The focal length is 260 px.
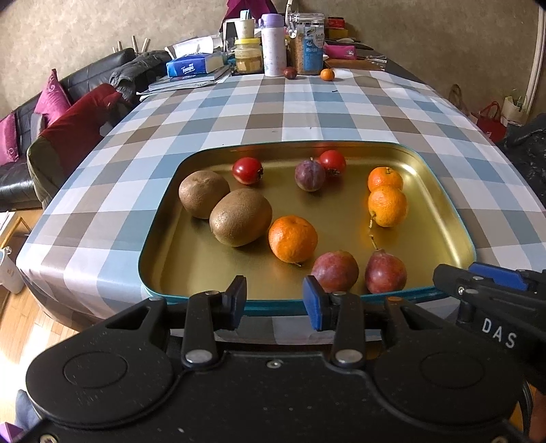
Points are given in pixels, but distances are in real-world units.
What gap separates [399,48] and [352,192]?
71.77 inches

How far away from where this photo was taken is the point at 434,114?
1.512 ft

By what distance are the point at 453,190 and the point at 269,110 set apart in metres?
0.363

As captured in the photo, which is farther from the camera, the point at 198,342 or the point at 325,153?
the point at 325,153

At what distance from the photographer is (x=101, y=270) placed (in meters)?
0.234

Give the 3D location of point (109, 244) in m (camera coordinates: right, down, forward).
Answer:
(-0.201, 0.026, 0.260)

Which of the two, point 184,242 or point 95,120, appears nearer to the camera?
point 184,242

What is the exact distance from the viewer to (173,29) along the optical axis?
4.467 feet

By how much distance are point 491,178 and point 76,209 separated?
0.676 m

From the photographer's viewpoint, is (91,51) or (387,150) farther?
(91,51)

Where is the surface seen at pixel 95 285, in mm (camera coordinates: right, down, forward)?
(-201, 71, 225)

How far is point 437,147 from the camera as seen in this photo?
36.2 cm

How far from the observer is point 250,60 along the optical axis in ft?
2.130

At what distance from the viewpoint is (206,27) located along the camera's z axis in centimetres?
137.3

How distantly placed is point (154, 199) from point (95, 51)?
7.438 ft

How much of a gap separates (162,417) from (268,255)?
0.666ft

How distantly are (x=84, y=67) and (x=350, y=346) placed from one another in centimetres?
244.8

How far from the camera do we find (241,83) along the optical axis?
61.6cm

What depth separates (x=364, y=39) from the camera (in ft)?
4.484

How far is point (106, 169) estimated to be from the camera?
1.240 ft

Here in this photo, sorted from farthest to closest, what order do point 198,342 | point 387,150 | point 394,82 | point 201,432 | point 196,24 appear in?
1. point 196,24
2. point 394,82
3. point 387,150
4. point 198,342
5. point 201,432

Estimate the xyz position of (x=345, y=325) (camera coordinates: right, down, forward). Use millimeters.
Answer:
(23, 34, 76)

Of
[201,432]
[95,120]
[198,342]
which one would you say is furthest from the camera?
[95,120]
